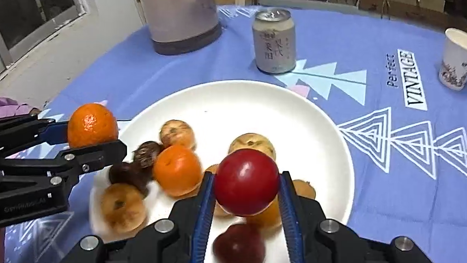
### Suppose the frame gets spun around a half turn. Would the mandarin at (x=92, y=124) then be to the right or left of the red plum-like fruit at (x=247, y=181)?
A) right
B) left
A

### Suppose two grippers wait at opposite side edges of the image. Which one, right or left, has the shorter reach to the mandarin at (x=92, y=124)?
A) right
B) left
B

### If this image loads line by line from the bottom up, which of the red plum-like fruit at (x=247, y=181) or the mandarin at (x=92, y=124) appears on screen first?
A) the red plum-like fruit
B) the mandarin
A

